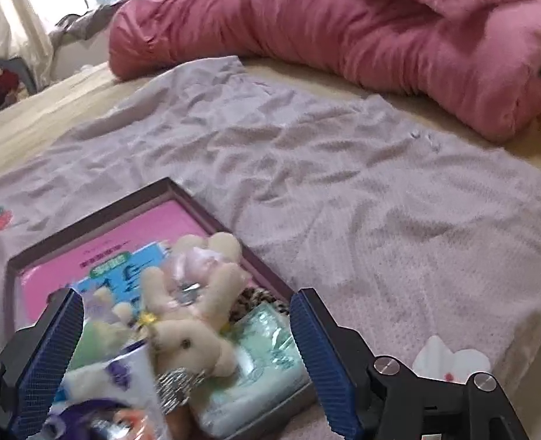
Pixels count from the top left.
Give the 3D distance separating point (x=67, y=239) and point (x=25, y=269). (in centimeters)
6.5 cm
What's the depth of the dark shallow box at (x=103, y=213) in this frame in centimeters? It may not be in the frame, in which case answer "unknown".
39.1 cm
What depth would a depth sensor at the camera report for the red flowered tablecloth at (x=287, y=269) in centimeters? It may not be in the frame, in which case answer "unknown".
unknown
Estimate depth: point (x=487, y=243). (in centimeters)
27.6 cm
